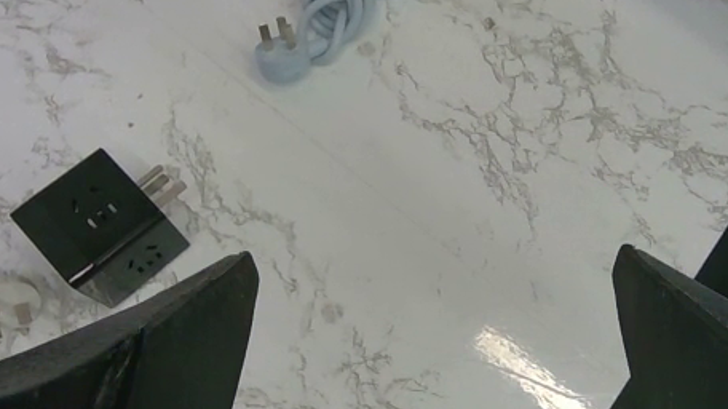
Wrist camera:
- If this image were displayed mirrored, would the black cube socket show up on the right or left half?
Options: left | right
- right
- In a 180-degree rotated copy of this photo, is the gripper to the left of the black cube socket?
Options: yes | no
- yes
